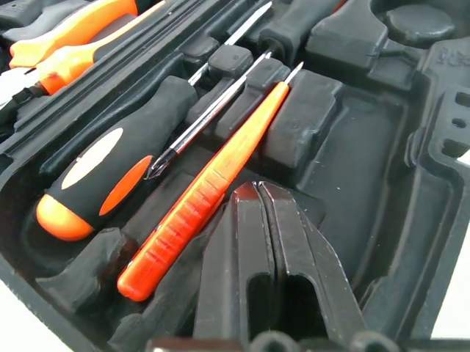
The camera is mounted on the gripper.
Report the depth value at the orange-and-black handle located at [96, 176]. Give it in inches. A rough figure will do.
~4 inches
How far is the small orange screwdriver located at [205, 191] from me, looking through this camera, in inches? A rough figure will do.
~4 inches
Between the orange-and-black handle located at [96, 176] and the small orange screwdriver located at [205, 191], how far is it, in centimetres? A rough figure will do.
~4 centimetres
